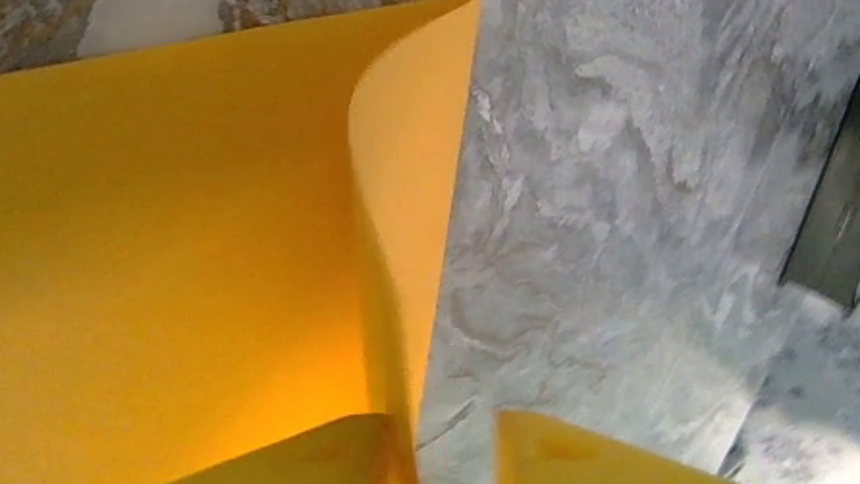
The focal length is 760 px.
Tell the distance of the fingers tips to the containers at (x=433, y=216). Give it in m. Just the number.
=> Containers not found
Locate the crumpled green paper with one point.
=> Not in view
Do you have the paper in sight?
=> Yep
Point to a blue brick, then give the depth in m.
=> Not in the image
